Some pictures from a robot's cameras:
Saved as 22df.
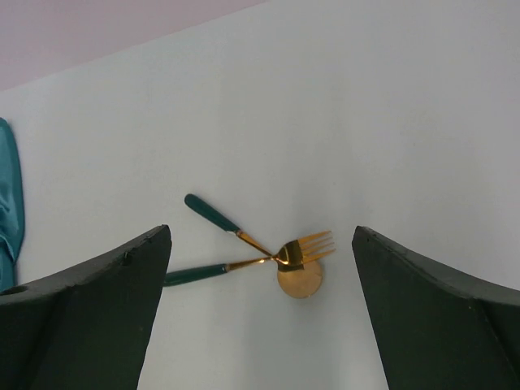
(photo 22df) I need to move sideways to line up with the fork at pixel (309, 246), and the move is 4.4 cm right.
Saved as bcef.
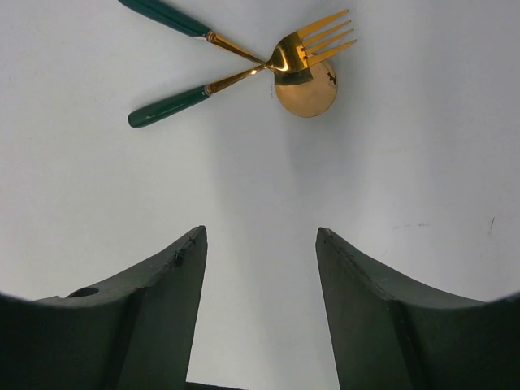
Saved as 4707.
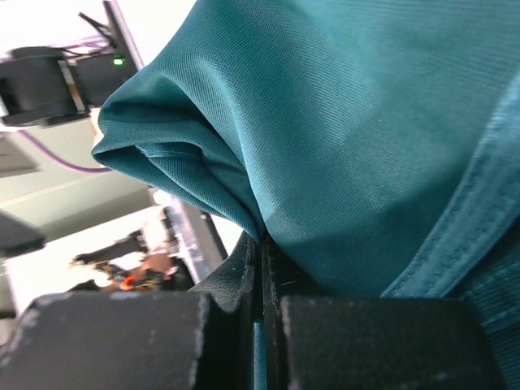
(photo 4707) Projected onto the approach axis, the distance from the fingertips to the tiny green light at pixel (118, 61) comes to 32.0 cm.
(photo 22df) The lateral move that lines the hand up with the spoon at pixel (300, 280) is 3.4 cm right.
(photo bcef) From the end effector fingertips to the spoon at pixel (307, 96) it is 10.5 cm.
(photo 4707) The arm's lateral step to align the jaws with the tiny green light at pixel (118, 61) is 18.3 cm left.
